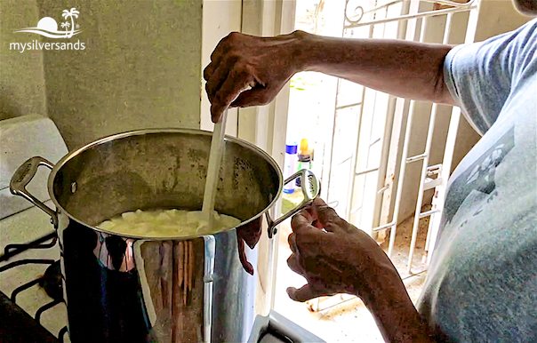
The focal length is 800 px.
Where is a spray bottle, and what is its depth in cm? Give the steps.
Location: (290, 165)
Edges: (288, 193), (292, 142)
Apparent size = √((292 − 288)² + (193 − 142)²) = 51 px
Real size ≈ 17.2 cm
Distance = focal length × real size ÷ apparent size = 800 × 17.2 ÷ 51 = 269.8 cm
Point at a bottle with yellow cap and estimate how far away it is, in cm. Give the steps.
Location: (304, 158)
Edges: (300, 186), (306, 139)
Apparent size = √((306 − 300)² + (186 − 139)²) = 47 px
Real size ≈ 16.4 cm
Distance = focal length × real size ÷ apparent size = 800 × 16.4 ÷ 47 = 279.1 cm
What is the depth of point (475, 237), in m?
1.21
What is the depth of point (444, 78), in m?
1.45
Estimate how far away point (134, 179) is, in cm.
146.2
